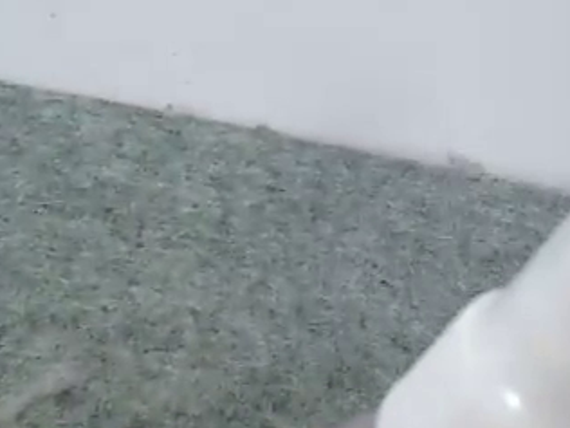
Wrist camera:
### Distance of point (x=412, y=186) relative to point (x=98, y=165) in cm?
11.7

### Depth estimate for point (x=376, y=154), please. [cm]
31.6

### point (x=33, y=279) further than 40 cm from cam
no

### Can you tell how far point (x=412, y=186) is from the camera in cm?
31.2

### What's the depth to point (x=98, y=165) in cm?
31.1

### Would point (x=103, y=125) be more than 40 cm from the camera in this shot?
no

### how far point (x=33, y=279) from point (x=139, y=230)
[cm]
3.9

